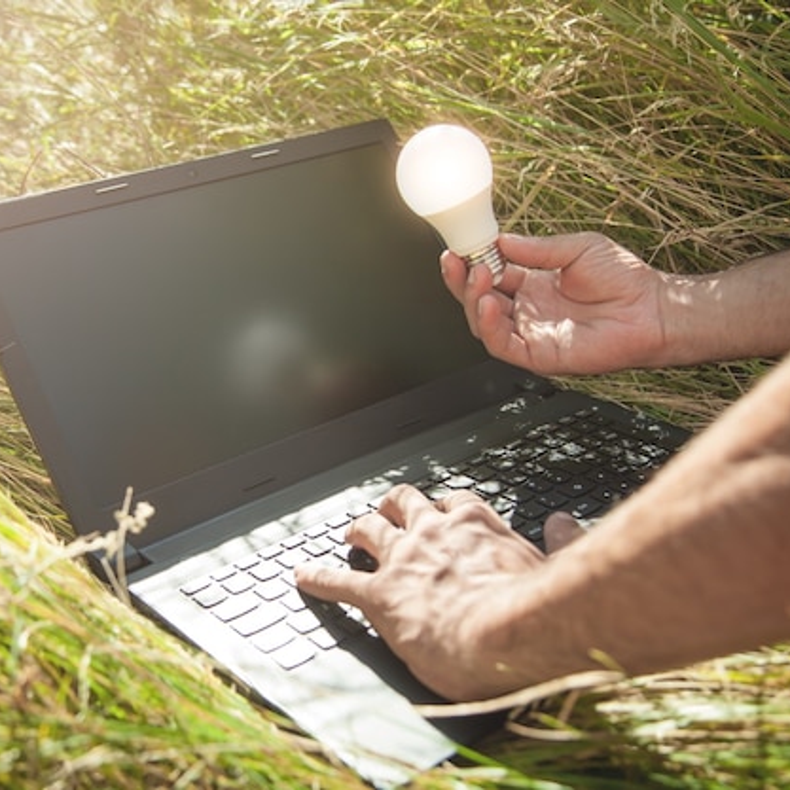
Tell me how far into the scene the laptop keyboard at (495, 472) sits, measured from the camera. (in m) The camera is 0.951m from the laptop keyboard at (495, 472).
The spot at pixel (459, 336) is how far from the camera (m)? That's 1.059m.
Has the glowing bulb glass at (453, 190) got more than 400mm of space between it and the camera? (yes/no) yes
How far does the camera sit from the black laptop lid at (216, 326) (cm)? 95.8cm from the camera.
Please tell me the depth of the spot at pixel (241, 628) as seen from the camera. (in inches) I'd estimate 32.1in.
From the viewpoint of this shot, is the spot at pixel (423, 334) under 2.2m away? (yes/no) yes
